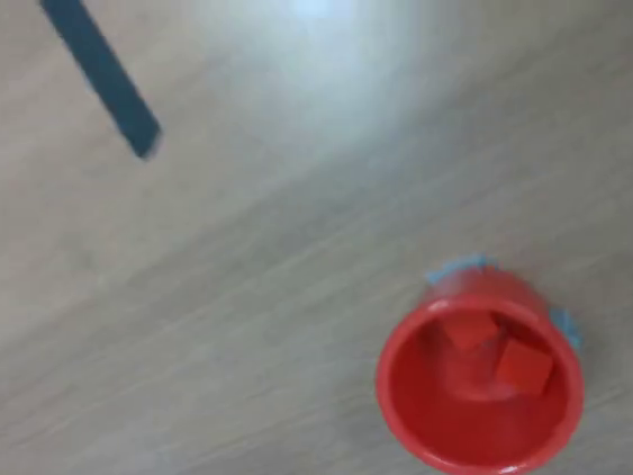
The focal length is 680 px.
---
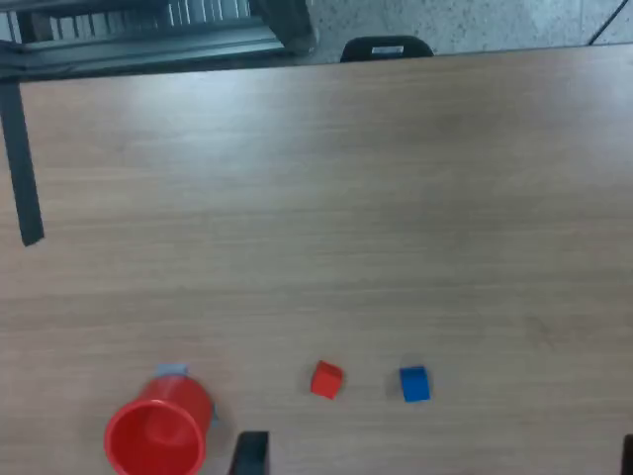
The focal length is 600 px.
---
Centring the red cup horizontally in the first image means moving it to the left.
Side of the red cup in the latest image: left.
